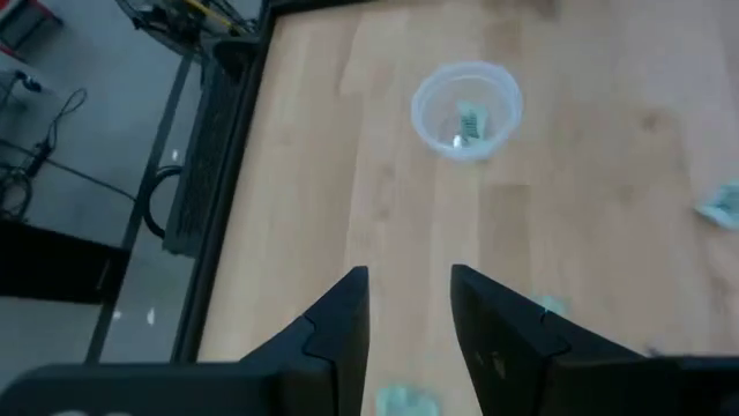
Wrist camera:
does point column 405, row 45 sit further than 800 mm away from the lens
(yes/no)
No
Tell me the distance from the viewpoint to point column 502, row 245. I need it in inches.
I'd say 14 in.
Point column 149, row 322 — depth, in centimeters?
Roughly 141 cm from the viewpoint.
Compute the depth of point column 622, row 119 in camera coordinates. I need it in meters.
I'd estimate 0.36 m.
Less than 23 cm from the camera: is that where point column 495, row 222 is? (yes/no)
No
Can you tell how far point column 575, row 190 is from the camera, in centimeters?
About 35 cm from the camera.
